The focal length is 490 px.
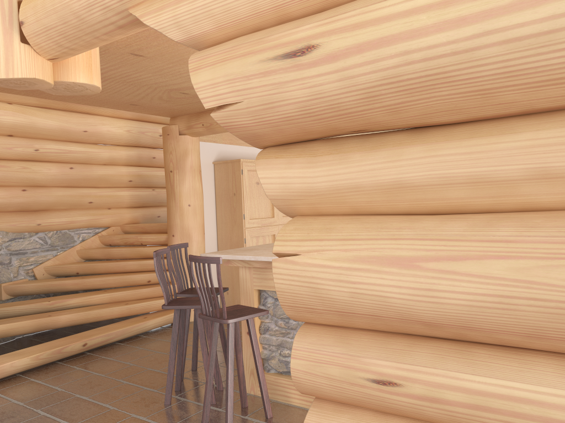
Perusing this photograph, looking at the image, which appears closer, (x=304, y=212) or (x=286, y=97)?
(x=286, y=97)

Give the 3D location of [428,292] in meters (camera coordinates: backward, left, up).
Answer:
(-1.61, -0.48, -0.27)

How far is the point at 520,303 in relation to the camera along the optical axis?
145 centimetres

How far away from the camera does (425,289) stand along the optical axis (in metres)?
1.62

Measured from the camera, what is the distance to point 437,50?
5.04 ft

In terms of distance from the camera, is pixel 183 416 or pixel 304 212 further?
pixel 183 416

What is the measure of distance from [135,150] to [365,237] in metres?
7.07

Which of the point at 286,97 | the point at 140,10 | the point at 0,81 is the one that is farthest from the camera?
the point at 0,81

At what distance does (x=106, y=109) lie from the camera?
7711 millimetres

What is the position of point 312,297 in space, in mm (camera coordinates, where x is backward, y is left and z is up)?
(-1906, -115, -336)

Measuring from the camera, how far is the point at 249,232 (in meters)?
7.70

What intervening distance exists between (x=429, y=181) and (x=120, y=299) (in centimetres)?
590

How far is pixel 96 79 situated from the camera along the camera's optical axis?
12.2 feet

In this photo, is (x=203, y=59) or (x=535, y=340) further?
(x=203, y=59)

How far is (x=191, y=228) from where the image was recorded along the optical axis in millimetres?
7292

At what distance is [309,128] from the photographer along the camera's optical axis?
6.47ft

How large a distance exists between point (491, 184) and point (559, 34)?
0.49 meters

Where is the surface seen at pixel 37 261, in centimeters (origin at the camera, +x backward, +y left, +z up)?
(-691, 346, -71)

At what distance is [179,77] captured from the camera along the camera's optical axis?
508 centimetres

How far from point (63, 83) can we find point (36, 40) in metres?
0.45

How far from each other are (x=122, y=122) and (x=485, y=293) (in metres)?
7.40

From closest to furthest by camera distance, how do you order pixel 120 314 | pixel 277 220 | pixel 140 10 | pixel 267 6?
1. pixel 267 6
2. pixel 140 10
3. pixel 120 314
4. pixel 277 220

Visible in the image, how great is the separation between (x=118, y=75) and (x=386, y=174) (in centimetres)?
390
